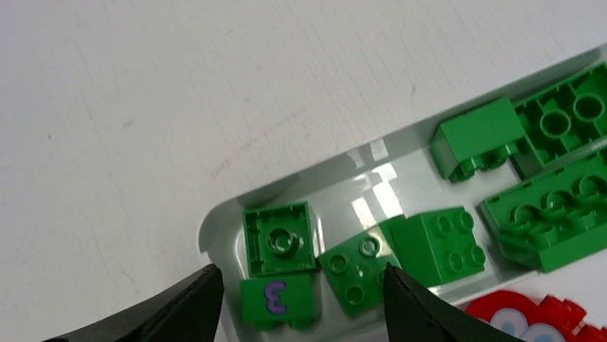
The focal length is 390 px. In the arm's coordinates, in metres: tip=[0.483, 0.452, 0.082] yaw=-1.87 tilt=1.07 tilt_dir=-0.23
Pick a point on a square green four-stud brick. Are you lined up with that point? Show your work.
Square green four-stud brick: pixel (272, 300)
Where the gripper would land, going straight down: (311, 278)
Offset right in the image ≈ -0.017 m
Offset up in the image ≈ -0.010 m
Image right, in the arm's axes = (cos(yaw), sin(yaw)) = (cos(-1.87), sin(-1.87)) = (-0.295, -0.956)
Image up, in the arm's axes = (-sin(yaw), cos(yaw)) = (0.956, -0.295)
Move = offset right × image right + offset up × image up = -0.017 × (-0.295, -0.956) + (-0.010) × (0.956, -0.295) = (-0.005, 0.019) m
Goal = tip + move = (0.483, 0.452) + (-0.005, 0.019) = (0.478, 0.471) m
Distance to move = √((-0.005)² + 0.019²) = 0.01965 m
Lined up (within 0.02 m)? 0.01965 < 0.02, so yes
